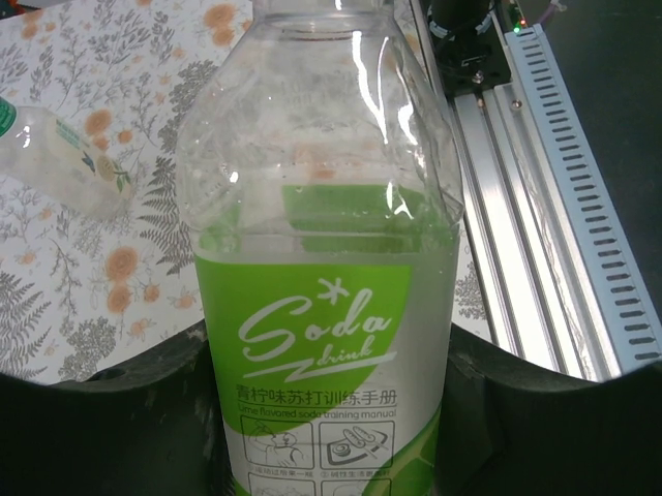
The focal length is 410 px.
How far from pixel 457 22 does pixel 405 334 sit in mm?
465

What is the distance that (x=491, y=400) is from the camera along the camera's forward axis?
62 millimetres

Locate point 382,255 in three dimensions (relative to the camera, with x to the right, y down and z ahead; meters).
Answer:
(0.009, 0.001, 0.069)

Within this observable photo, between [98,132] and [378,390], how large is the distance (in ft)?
1.893

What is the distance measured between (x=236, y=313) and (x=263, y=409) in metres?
0.020

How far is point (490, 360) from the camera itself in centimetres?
8.3

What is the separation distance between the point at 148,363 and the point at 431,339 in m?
0.057

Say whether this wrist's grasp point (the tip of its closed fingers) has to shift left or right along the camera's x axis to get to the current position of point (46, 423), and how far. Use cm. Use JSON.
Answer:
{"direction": "left", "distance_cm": 3.4}

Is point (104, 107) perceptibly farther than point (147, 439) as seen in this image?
Yes

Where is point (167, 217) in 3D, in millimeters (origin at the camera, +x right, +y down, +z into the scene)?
(-183, -36, 461)

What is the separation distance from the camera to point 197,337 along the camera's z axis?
0.099m

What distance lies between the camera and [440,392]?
9.0cm

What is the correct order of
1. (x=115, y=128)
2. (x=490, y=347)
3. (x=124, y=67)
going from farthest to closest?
(x=124, y=67) → (x=115, y=128) → (x=490, y=347)

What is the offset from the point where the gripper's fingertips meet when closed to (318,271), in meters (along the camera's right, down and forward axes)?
(-0.003, -0.015, -0.081)

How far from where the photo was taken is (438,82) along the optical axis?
449 millimetres

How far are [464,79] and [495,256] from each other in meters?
0.200

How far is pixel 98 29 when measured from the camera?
601mm

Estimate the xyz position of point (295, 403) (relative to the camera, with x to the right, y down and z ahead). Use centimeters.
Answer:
(-0.6, 2.9, 7.6)

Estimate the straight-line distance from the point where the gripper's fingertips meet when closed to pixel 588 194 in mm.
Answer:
340

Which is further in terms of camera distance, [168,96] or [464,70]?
[168,96]

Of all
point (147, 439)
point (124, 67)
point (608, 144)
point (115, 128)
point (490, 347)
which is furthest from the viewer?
point (124, 67)

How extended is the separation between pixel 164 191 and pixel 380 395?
45.6cm

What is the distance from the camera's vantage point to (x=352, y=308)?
0.070m

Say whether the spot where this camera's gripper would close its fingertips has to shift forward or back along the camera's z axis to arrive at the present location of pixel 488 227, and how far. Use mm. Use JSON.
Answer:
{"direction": "forward", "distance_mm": 236}

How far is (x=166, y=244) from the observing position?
0.449 m

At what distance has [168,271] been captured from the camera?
1.434ft

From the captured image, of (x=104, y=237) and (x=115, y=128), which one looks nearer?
(x=104, y=237)
